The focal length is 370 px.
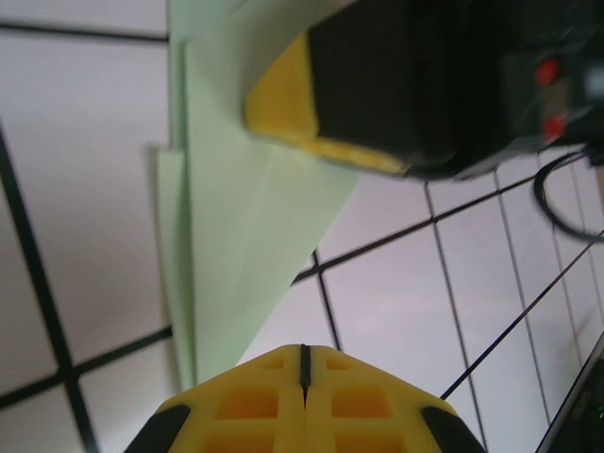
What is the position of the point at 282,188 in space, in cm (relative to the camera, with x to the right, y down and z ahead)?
(-0.8, -1.7, 16.0)

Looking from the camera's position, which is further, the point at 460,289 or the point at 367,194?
the point at 460,289

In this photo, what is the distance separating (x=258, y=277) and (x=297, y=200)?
0.039 metres

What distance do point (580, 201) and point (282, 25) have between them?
0.426 metres

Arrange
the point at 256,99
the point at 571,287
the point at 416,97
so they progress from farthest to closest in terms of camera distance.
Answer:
the point at 571,287
the point at 256,99
the point at 416,97

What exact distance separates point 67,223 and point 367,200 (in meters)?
0.134

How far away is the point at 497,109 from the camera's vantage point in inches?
3.83

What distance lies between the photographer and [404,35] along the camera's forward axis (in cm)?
11.8

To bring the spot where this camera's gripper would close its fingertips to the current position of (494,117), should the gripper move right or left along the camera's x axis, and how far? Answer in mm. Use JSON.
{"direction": "right", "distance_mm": 51}

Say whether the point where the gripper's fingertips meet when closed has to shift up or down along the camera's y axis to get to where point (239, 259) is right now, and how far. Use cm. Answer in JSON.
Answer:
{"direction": "up", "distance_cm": 2.3}

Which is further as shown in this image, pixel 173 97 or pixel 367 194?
pixel 367 194

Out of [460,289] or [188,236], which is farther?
[460,289]

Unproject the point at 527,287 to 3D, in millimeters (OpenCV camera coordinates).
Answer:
(189, 49, 308)

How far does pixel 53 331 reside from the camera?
0.105 metres

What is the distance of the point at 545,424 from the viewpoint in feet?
0.990

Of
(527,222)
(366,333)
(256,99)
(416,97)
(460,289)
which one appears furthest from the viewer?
(527,222)

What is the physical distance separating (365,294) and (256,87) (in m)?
0.109

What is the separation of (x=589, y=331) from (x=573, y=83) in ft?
1.353

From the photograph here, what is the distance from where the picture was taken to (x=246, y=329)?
14.2cm

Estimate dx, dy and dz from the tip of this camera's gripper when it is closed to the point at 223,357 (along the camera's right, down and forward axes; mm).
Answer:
(-29, 12, 41)

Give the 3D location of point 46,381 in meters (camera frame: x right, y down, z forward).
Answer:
(-0.070, 0.042, 0.102)

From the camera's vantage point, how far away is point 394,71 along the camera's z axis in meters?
0.118

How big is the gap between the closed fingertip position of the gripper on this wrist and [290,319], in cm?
6.2

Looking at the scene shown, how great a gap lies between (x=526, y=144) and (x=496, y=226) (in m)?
0.211

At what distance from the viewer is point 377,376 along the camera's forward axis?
0.074m

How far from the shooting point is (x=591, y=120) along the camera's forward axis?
115 mm

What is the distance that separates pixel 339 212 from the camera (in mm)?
180
